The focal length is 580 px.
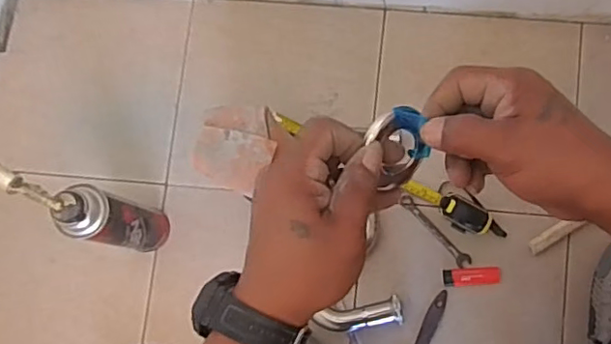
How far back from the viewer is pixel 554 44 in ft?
2.754

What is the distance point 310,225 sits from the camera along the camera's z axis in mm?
340

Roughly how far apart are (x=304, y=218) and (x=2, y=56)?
881 mm

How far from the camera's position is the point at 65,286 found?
0.937m

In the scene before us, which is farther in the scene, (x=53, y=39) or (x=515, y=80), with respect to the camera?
(x=53, y=39)

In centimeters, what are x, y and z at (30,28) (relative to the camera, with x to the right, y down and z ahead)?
(-41.0, -21.6, 106.1)

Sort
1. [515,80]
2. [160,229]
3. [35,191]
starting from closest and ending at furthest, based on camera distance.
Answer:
1. [515,80]
2. [35,191]
3. [160,229]

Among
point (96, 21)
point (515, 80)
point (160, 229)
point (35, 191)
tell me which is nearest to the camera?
point (515, 80)

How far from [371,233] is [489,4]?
1.262 ft

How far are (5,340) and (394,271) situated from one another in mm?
598

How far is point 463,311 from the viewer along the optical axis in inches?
31.00

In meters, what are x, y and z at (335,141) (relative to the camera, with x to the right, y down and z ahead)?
(0.021, -0.018, 0.366)

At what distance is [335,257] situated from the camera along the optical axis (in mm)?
340

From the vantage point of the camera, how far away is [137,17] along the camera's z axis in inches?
40.06

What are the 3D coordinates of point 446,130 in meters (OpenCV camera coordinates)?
(0.086, -0.025, 0.347)

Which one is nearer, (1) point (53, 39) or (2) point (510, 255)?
(2) point (510, 255)

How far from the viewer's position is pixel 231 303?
0.351 meters

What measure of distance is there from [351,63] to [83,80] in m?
0.417

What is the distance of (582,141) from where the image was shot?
305 mm

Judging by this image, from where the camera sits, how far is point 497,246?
2.596ft

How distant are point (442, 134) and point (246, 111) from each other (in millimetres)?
451

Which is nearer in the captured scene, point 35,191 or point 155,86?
point 35,191

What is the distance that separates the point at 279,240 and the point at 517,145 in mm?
146
